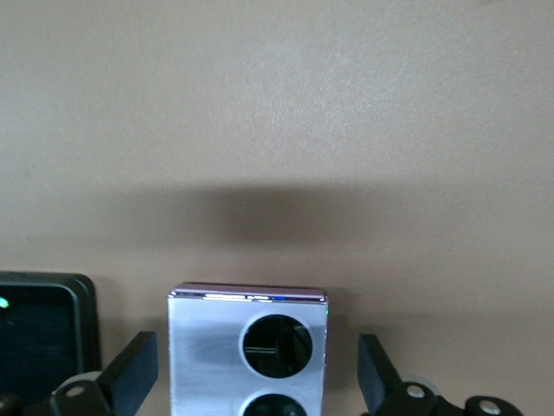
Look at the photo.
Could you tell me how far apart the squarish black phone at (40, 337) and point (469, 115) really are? 227 mm
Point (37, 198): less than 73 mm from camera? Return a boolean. false
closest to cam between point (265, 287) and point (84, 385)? point (84, 385)
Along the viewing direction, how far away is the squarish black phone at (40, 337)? 164 mm
